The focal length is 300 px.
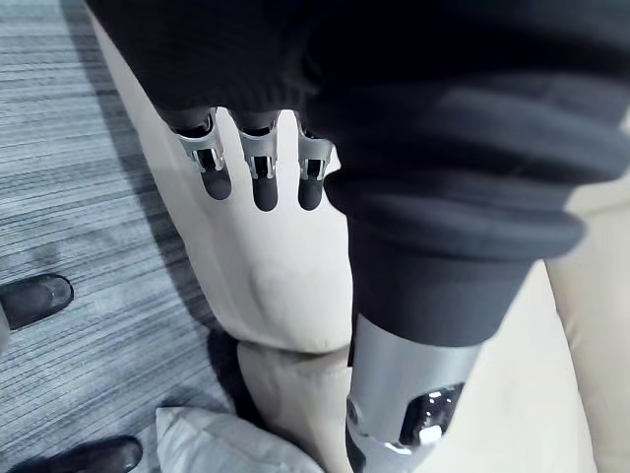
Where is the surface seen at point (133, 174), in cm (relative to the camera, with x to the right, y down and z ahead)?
(-34.5, -12.9, 54.6)

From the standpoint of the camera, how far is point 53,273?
475 mm

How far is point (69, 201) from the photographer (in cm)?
49.4

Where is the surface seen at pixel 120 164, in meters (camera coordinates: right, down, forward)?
(-0.363, -0.146, 0.537)

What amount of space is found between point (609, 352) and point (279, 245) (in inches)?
30.42

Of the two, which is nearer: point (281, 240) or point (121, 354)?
point (281, 240)

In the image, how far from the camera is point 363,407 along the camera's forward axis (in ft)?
0.236

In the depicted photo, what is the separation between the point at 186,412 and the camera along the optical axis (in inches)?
20.43

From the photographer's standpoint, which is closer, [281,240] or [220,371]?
[281,240]

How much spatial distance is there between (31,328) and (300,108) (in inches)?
23.88

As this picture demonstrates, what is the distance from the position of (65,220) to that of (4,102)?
0.659 feet

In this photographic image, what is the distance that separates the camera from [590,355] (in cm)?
59.6

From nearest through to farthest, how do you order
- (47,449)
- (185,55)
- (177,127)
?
(185,55), (177,127), (47,449)

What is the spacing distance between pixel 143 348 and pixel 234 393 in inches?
7.64

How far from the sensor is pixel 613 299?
61.9 centimetres

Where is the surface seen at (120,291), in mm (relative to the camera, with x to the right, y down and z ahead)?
(-352, 79, 521)

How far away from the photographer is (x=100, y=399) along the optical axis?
48.8cm

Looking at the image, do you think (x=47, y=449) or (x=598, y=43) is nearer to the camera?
(x=598, y=43)

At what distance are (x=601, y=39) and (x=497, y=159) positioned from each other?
18 mm

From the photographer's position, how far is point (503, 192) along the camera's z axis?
48 millimetres

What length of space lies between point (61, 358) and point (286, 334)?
0.394 meters

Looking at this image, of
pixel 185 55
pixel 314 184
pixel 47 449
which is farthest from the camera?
pixel 47 449

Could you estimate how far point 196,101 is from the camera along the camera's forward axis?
3.34 inches
